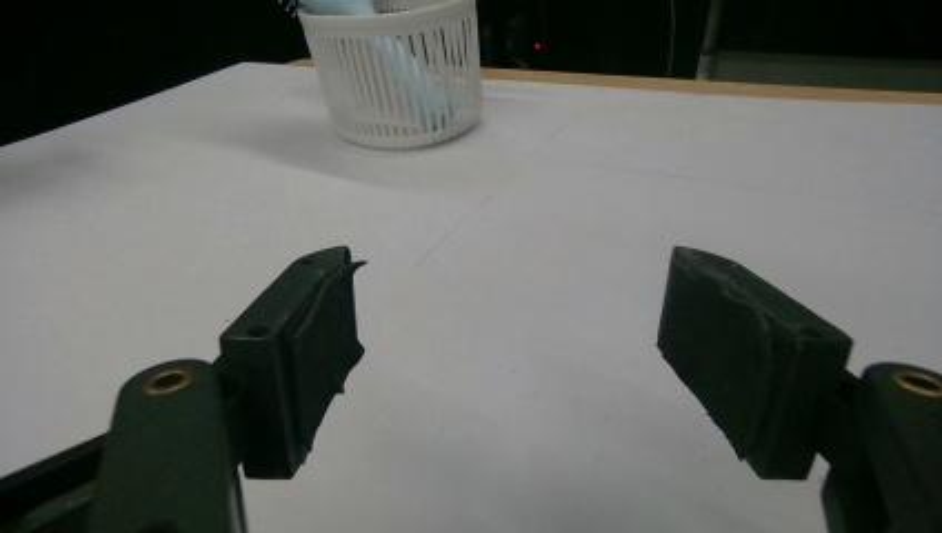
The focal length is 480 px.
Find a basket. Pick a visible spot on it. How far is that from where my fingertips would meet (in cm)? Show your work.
Where the fingertips would meet: at (508, 294), depth ≈ 11.2 cm
Basket: at (396, 58), depth ≈ 31.2 cm
Forward = object depth − fingertip depth = 31.2 − 11.2 = 20.0 cm
Right of the fingertips ≈ -5.6 cm
Down from the fingertips ≈ -14.1 cm
Straight-line distance = √(forward² + right² + down²) = √(20.0² + (-5.6)² + (-14.1)²) = 25.1 cm
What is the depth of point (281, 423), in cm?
6.9
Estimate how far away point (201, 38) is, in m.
0.783
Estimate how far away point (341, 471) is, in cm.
15.8
